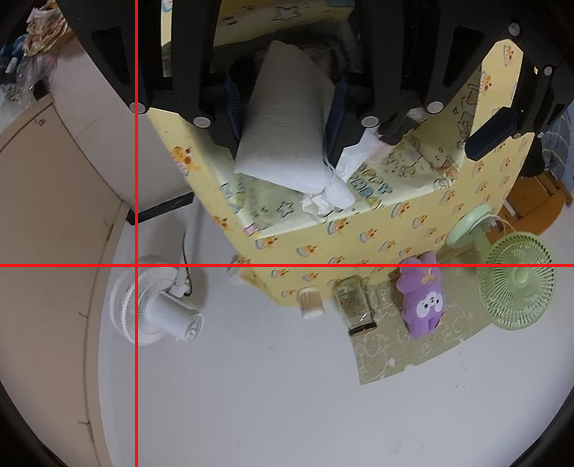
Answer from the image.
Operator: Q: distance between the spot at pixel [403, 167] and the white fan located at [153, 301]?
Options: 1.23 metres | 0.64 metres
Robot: 0.64 metres
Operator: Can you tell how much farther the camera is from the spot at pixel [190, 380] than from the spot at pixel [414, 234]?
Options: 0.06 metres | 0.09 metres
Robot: 0.09 metres
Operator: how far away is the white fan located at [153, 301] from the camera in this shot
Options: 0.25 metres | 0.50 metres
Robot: 0.50 metres
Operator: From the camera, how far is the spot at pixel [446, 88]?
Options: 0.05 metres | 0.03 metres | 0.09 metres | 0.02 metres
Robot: 0.05 metres
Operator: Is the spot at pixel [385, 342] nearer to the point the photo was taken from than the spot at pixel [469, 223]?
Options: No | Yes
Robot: No
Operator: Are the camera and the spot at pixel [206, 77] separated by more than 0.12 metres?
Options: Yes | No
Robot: No
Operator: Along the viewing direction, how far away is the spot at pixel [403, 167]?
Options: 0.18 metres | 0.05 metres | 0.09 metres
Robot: 0.18 metres
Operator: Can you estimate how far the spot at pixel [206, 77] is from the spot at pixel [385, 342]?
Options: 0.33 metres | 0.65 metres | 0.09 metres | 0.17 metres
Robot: 0.65 metres
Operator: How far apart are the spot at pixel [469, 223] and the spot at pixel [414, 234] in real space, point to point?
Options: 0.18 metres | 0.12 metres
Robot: 0.18 metres
